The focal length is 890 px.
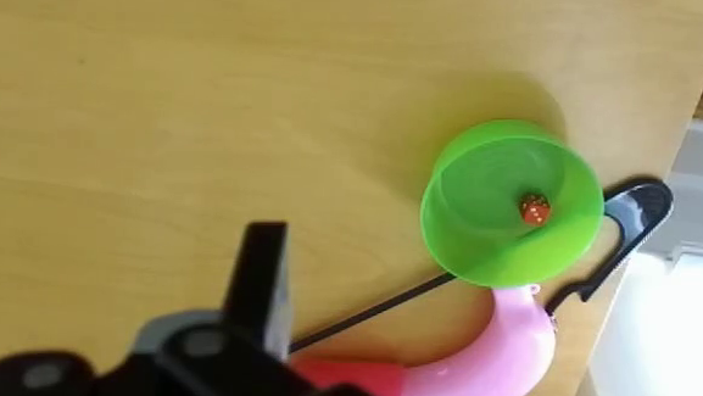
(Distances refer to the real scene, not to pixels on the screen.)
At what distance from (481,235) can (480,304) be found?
7.1 centimetres

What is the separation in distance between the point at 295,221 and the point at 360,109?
102 millimetres

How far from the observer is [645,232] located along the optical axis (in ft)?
2.186

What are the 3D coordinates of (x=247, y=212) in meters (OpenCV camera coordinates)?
(-0.075, 0.010, 0.645)

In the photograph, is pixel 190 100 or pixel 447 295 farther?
pixel 447 295

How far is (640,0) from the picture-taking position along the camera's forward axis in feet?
1.847

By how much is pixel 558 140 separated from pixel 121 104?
0.293 meters

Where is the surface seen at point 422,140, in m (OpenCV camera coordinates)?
(0.049, -0.040, 0.616)

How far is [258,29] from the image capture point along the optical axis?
569 millimetres

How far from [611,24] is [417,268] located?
0.747ft

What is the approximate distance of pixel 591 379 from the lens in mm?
934

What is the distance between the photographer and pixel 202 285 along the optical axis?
0.677m

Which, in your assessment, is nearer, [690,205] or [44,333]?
[44,333]

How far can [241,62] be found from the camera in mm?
581

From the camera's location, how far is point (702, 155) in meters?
1.318

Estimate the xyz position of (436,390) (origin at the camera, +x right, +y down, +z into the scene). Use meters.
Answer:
(0.066, 0.149, 0.699)

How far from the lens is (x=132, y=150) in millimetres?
615

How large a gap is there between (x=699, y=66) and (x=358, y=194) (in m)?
0.246

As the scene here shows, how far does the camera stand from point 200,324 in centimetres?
11.8

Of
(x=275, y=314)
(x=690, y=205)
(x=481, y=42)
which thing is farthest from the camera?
(x=690, y=205)

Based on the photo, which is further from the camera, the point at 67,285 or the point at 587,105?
the point at 67,285

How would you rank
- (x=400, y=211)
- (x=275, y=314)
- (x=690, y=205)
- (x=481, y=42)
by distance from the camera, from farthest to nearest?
(x=690, y=205) → (x=400, y=211) → (x=481, y=42) → (x=275, y=314)

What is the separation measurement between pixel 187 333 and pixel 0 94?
52.5 centimetres
